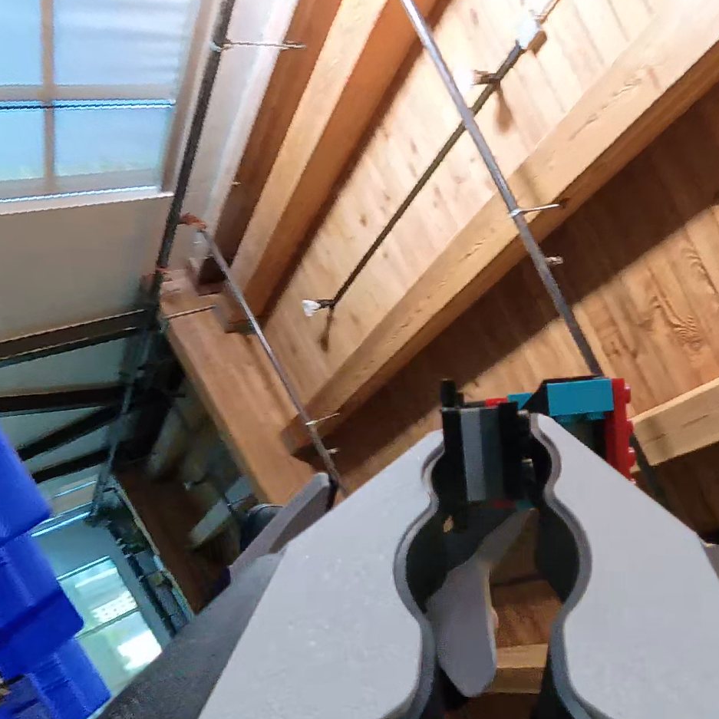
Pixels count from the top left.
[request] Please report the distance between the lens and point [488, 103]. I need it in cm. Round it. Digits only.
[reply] 326
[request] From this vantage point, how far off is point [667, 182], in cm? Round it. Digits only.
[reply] 255
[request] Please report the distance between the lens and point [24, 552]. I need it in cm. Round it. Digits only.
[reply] 59
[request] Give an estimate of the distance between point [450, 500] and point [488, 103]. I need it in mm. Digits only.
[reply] 3429
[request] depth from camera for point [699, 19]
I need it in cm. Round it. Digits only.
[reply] 206
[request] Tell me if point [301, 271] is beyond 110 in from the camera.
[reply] Yes.
